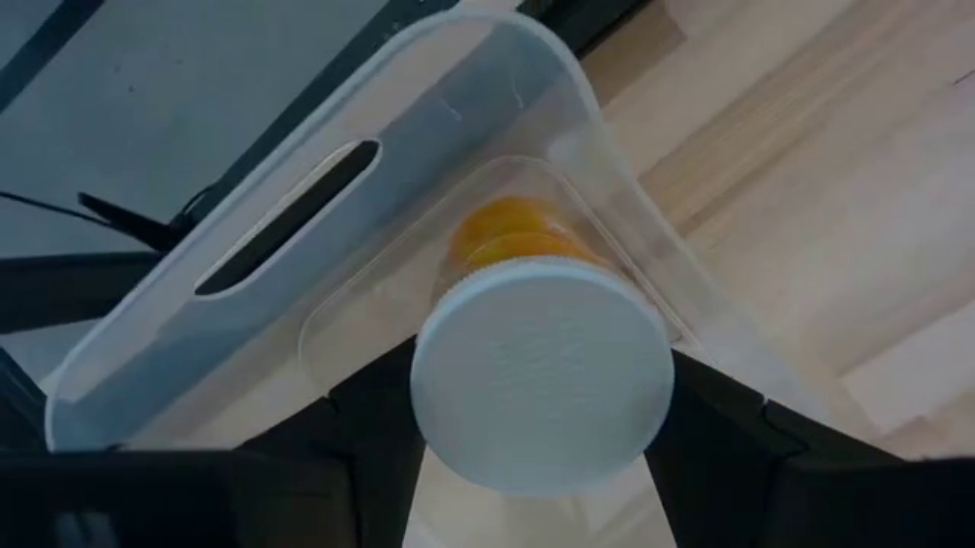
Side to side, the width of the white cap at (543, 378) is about 4.0 cm.
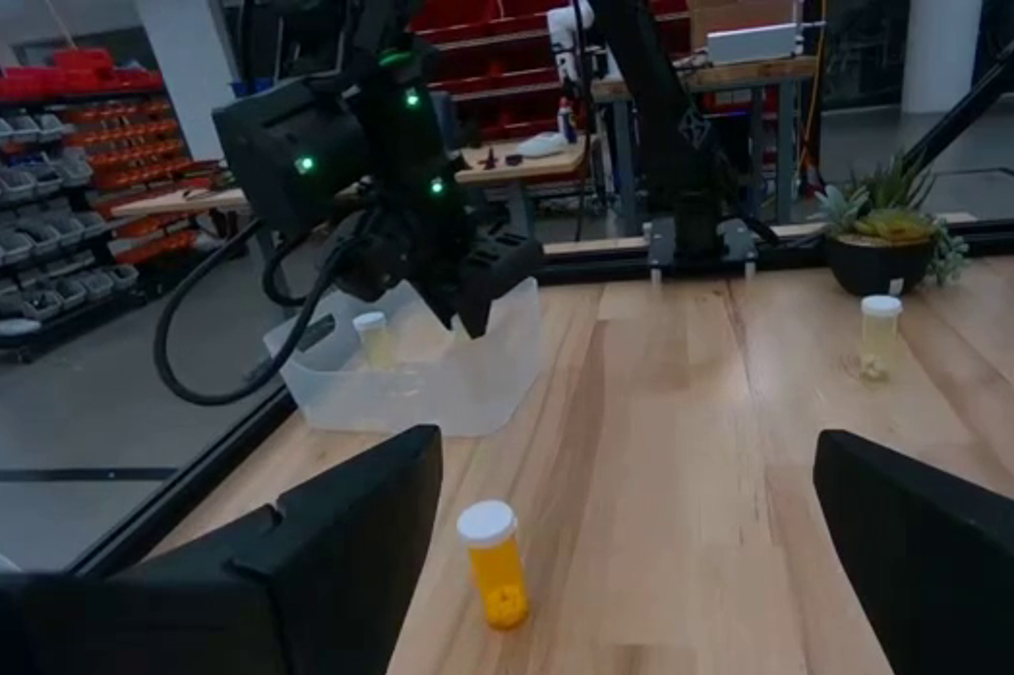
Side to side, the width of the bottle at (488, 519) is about 2.2 cm.
